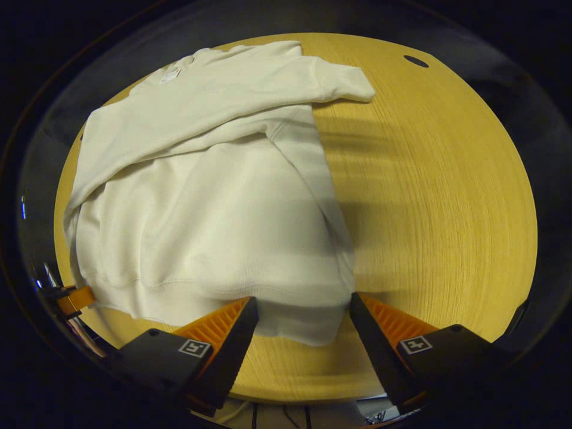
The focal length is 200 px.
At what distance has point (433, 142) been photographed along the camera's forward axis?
14.6cm

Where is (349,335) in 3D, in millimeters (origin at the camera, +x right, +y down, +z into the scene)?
(51, 115, 124)

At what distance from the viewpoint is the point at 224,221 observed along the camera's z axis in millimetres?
142

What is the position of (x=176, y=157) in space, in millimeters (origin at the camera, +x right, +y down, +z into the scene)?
(-111, -65, 162)

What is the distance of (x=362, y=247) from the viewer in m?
0.135

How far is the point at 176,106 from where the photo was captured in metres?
0.181

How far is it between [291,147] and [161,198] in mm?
128

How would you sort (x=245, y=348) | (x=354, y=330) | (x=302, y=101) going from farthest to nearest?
(x=302, y=101), (x=354, y=330), (x=245, y=348)

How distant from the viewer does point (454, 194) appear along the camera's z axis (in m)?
0.133

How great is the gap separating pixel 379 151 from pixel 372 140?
0.013 metres

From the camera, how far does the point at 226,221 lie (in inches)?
5.57

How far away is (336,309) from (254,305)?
2.45 inches

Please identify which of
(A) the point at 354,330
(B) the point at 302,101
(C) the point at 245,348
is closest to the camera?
(C) the point at 245,348

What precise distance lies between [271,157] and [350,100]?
0.389ft

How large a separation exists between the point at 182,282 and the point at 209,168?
4.40 inches

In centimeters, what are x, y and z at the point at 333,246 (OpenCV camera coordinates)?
(3.4, 2.7, 13.4)

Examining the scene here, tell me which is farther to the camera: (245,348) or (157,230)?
(157,230)

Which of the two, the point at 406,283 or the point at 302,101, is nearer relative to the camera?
the point at 406,283

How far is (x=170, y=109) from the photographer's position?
0.181 metres

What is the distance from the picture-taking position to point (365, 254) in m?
0.134

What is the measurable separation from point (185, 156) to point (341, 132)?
0.493 feet

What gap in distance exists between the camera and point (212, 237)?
14.0 cm
